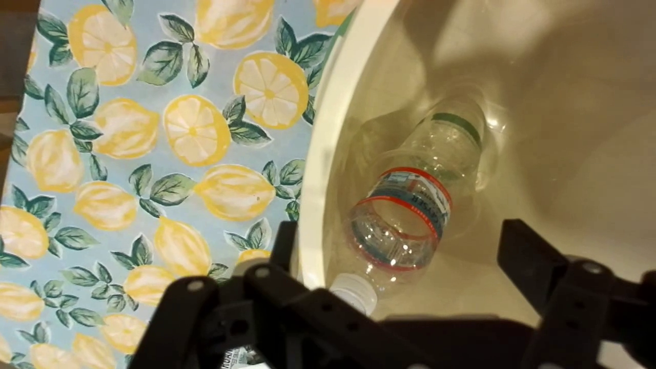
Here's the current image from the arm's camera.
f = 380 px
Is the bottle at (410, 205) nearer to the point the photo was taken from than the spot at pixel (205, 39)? yes
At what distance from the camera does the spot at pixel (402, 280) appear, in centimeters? about 25.9 cm
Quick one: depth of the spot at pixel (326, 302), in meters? about 0.093 m
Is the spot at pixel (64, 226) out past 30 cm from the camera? yes
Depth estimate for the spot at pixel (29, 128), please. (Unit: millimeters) about 441 mm
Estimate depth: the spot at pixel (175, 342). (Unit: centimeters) about 8.6 cm
